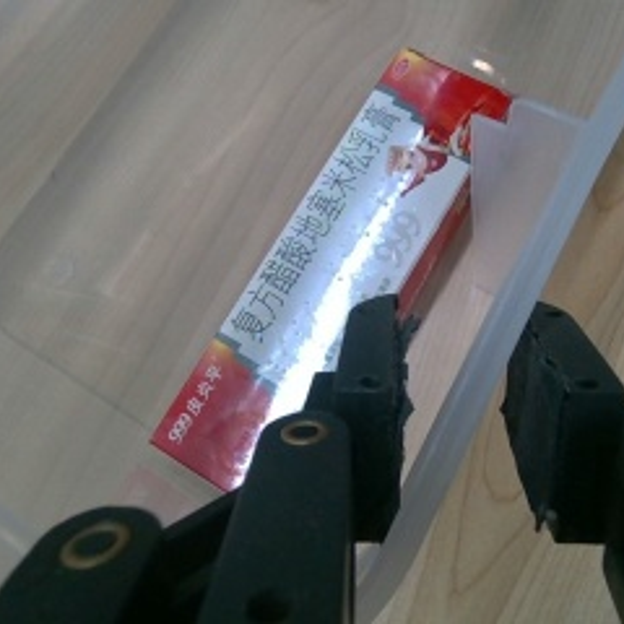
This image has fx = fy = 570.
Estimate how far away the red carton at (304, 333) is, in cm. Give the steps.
True size ~ 14.4 cm
Opposite edges: (211, 479), (469, 76)
Size in pixels = sqrt((469 - 211)**2 + (479 - 76)**2) = 479 px
Distance = focal length * true size / size in pixels = 570 * 14.4 / 479 = 17.1 cm
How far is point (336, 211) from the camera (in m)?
0.17
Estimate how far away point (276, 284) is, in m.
0.17
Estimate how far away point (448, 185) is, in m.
0.17
